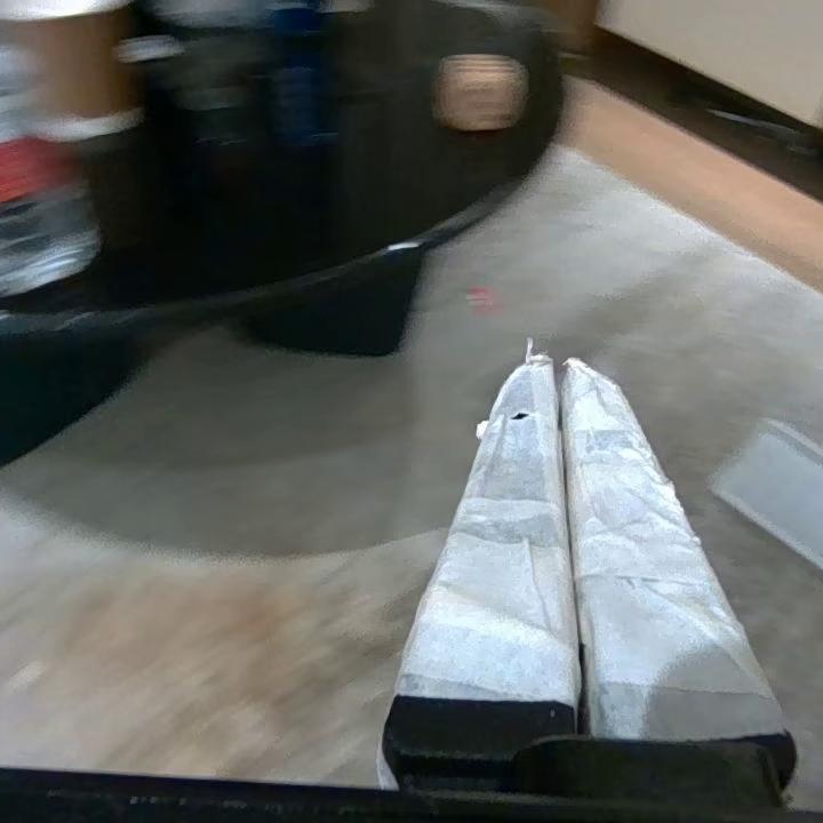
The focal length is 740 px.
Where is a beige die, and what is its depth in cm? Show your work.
Pixel: (481, 78)
Opposite edges: (480, 54), (480, 130)
Size in the image = 130 - 54 = 76 px
Physical size ≈ 6.2 cm
Depth = focal length · physical size / size in the image = 740 · 6.2 / 76 = 60.4 cm
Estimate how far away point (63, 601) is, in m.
0.770
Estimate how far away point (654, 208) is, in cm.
143.7
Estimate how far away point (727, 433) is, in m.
1.051
